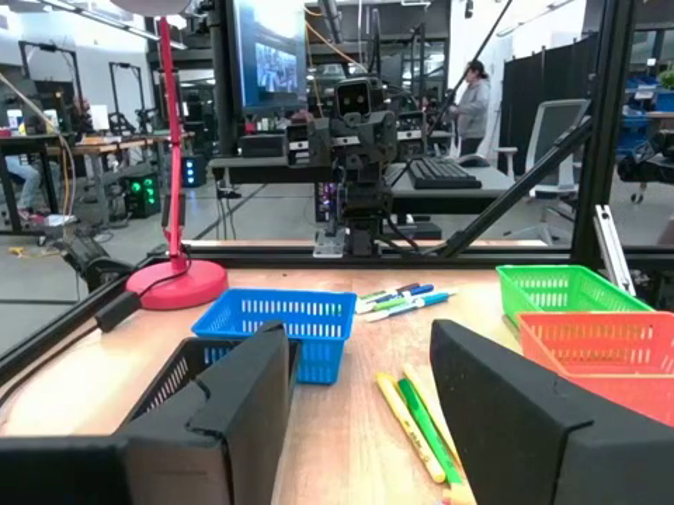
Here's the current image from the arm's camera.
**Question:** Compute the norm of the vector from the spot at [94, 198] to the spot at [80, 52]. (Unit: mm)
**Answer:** roughly 1887 millimeters

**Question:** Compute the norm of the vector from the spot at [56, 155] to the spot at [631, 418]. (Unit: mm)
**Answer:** roughly 4844 millimeters

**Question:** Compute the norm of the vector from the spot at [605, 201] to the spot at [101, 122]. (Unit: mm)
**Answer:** roughly 4997 millimeters

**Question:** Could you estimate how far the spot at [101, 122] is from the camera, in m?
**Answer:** roughly 4.606 meters

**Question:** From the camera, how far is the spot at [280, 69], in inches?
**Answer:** roughly 51.9 inches

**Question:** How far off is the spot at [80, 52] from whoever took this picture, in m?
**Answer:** roughly 4.904 meters

